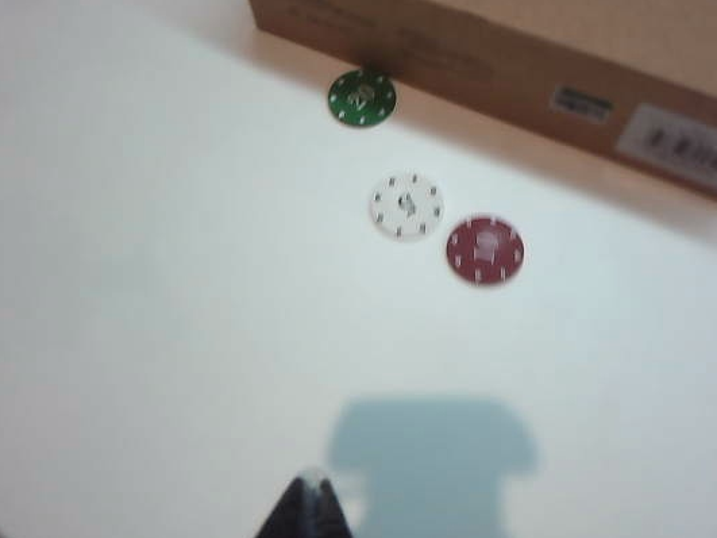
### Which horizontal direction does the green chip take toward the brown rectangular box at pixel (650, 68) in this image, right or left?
right

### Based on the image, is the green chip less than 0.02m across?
no

